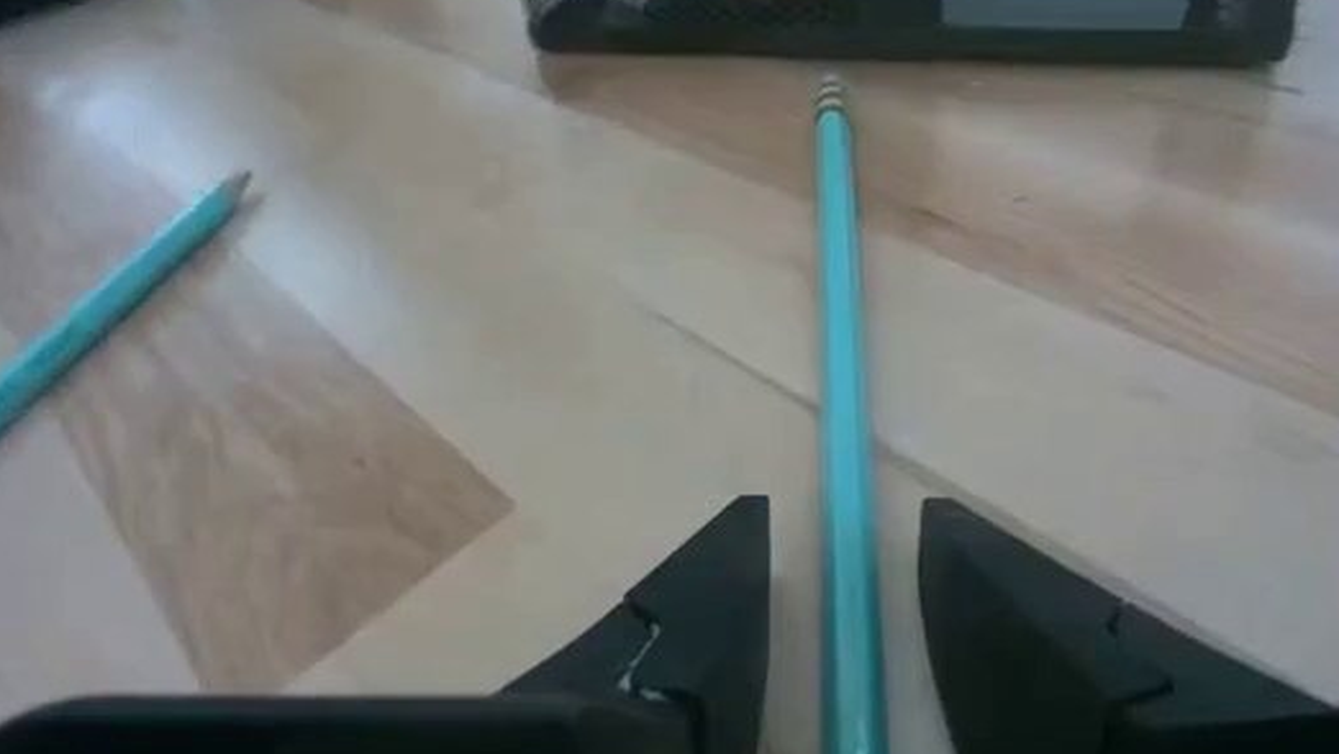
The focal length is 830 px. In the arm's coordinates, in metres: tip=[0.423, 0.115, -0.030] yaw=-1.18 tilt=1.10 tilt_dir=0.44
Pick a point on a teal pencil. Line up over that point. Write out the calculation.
Teal pencil: at (837, 334)
Spot straight below the gripper: (851, 528)
Error right in the image: about 0.000 m
Error up in the image: about 0.026 m
Image right, in the arm's axes = (cos(yaw), sin(yaw)) = (cos(-1.18), sin(-1.18)) = (0.381, -0.925)
Image up, in the arm's axes = (-sin(yaw), cos(yaw)) = (0.925, 0.381)
Move = error right * image right + error up * image up = 0.000 * (0.381, -0.925) + 0.026 * (0.925, 0.381) = (0.024, 0.010) m
Target = tip + move = (0.423, 0.115) + (0.024, 0.010) = (0.447, 0.125) m
Length of the move = sqrt(0.024^2 + 0.010^2) = 0.026 m
Lined up to begin with (within 0.02 m)? 0.026 >= 0.02, so no
